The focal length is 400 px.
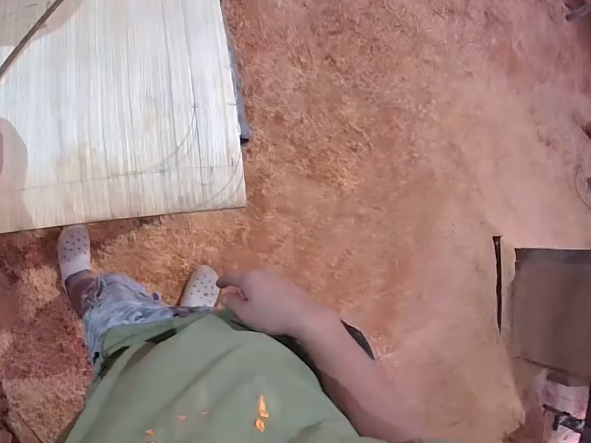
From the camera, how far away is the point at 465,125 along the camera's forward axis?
1.630 metres

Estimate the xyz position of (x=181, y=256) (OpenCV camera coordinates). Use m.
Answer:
(-0.370, 0.113, 1.265)

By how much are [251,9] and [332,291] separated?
1108mm

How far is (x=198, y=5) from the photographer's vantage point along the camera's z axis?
0.474m

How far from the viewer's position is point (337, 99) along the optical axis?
1.490 m

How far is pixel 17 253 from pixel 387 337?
135.6 centimetres

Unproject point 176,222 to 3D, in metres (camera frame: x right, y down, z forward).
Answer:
(-0.388, 0.002, 1.280)

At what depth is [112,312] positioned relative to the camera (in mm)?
600

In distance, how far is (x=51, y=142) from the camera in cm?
40.8

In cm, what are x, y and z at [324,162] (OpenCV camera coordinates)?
(10.7, -21.1, 143.7)

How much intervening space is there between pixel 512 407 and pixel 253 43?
1.792m

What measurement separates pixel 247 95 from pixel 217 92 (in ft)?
3.203

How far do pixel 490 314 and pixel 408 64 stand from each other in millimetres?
1084

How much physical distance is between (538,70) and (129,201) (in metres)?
2.230

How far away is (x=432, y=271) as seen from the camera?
59.68 inches

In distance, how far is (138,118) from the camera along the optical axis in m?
0.441

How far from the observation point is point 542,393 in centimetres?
140.2

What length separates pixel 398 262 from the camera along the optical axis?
4.860 feet
